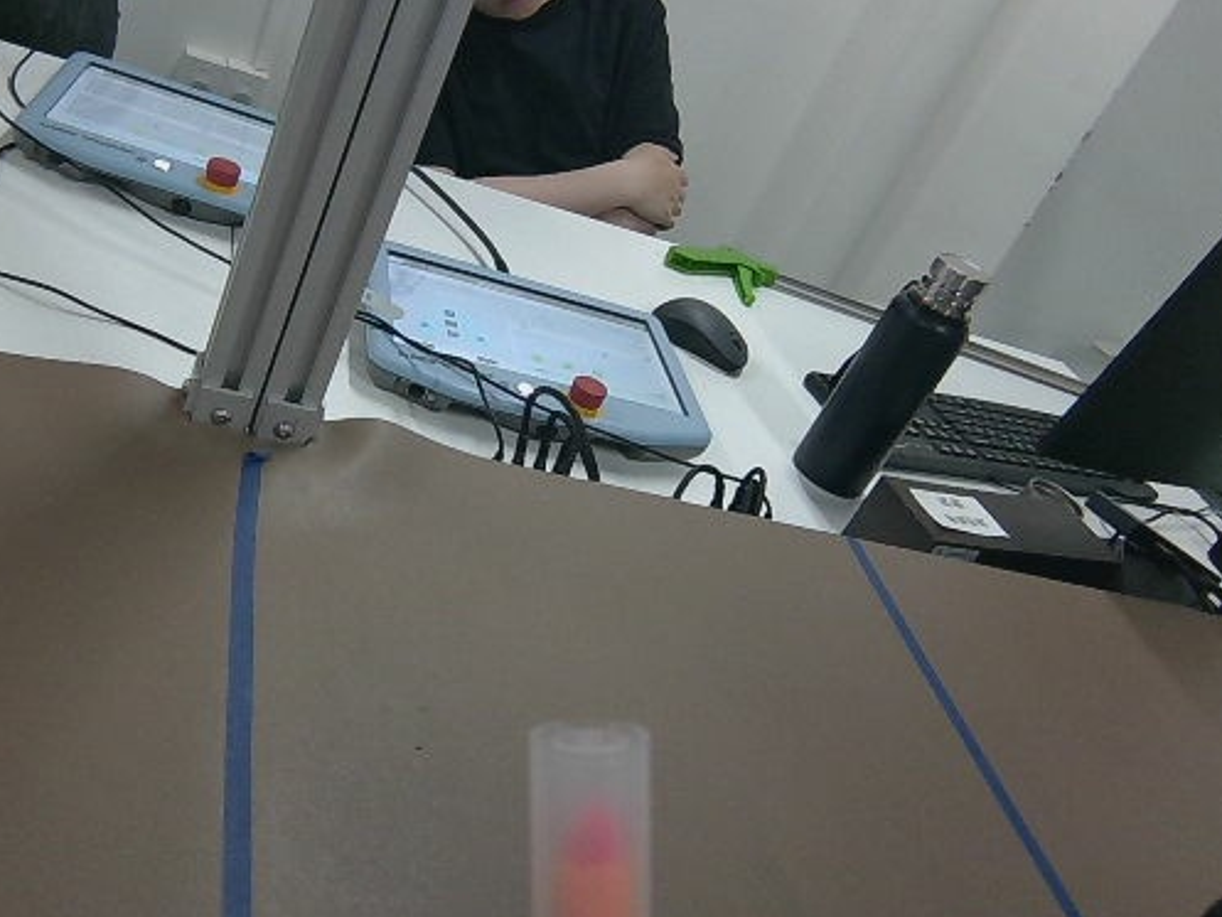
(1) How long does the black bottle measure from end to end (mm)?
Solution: About 232 millimeters
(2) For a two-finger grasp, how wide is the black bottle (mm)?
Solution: About 68 millimeters
